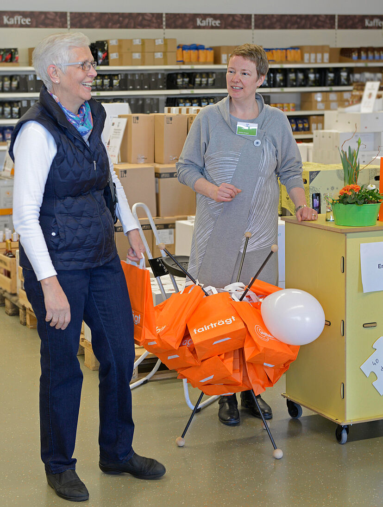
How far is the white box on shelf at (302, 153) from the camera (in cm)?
668.0
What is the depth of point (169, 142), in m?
4.750
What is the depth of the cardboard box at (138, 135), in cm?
482.4
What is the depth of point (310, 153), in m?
6.723
